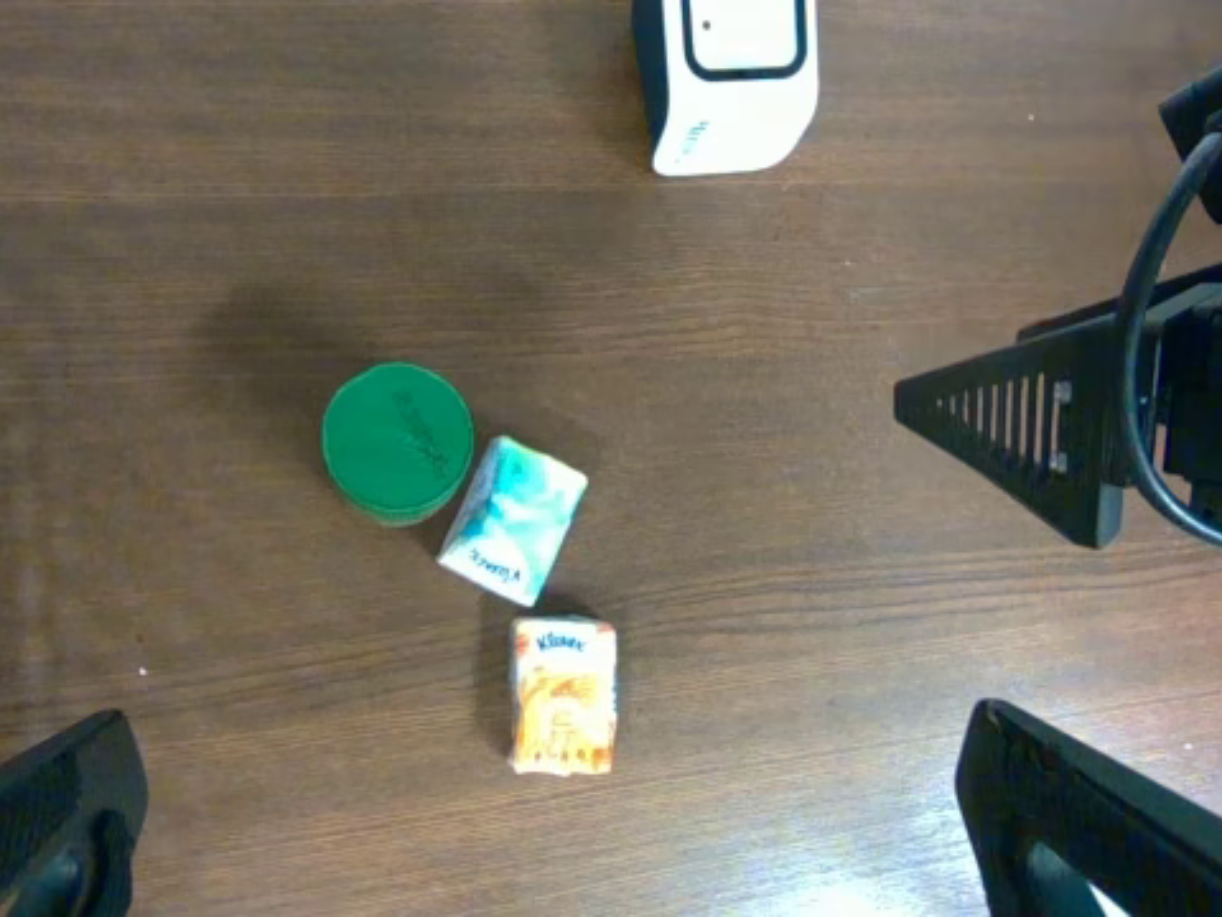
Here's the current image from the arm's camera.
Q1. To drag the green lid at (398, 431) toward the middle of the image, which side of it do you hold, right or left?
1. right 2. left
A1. 1. right

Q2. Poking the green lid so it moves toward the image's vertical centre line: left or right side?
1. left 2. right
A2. 1. left

